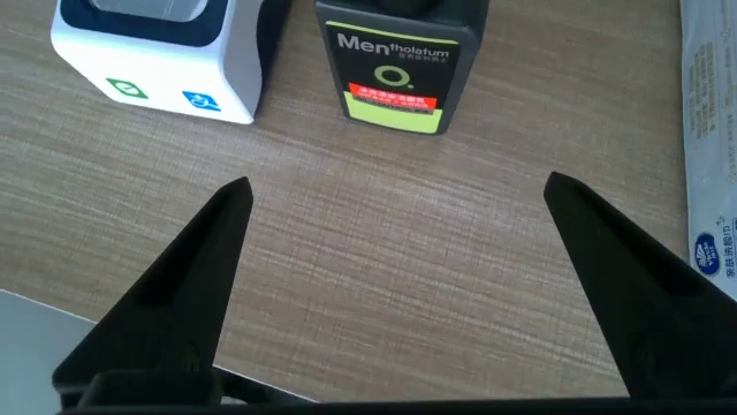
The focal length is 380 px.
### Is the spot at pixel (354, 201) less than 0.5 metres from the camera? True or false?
true

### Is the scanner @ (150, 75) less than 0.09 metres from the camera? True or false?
false

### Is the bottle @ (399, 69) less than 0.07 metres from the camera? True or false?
false

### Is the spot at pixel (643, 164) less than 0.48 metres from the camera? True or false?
true

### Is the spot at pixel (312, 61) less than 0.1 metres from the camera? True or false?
false

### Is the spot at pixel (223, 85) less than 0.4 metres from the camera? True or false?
true

